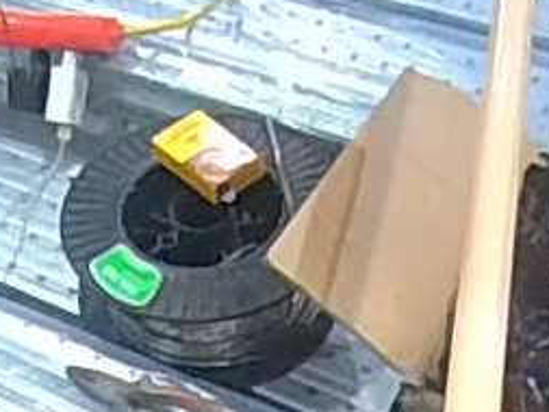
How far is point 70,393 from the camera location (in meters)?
0.97

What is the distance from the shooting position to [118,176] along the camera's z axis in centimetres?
109.4

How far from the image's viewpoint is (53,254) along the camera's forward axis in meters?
1.16

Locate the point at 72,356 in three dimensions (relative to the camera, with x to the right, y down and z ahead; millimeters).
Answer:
(-162, 121, 988)

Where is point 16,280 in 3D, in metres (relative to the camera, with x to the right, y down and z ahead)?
(-0.241, 0.070, 1.149)

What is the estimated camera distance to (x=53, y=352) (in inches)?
39.10

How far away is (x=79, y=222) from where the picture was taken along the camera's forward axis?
106.6cm

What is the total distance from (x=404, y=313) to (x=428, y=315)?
18 millimetres

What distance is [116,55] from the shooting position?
1229 millimetres

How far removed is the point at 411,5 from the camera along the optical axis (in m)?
1.40

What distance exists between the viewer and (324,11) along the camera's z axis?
4.560 feet

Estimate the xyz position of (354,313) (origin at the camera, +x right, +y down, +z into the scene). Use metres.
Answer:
(0.056, 0.076, 0.884)

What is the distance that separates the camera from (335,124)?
3.817ft
